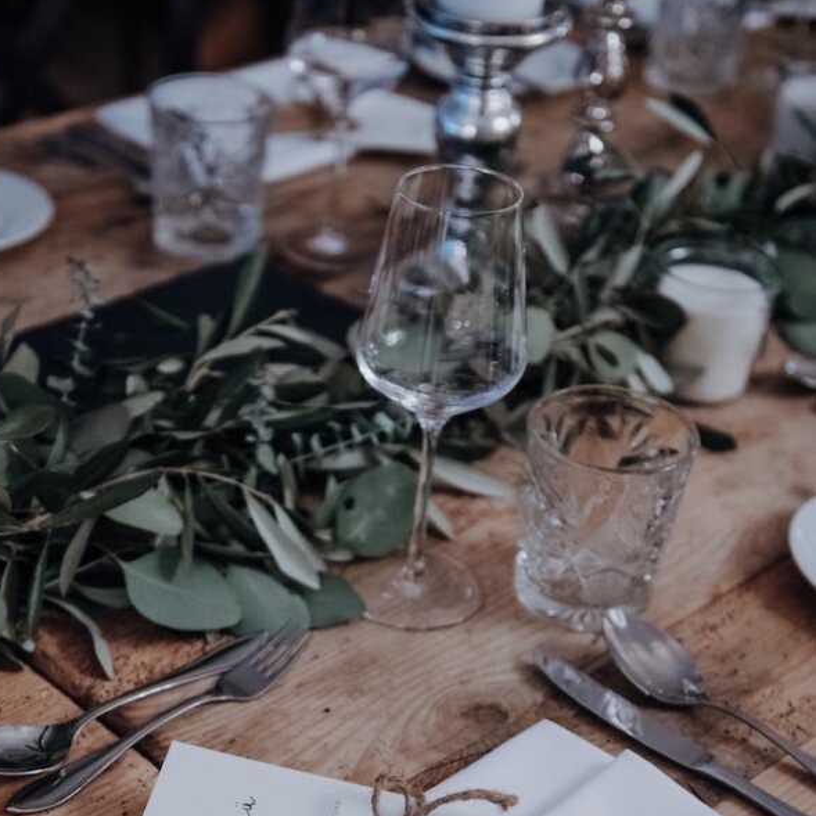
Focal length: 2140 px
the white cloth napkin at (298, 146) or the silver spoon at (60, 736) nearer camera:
the silver spoon
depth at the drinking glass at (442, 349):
874 mm
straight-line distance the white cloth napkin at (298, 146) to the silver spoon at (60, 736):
624 mm
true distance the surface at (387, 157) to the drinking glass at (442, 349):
534 mm
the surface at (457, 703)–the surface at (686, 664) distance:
97 mm
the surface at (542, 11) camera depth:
1114 mm
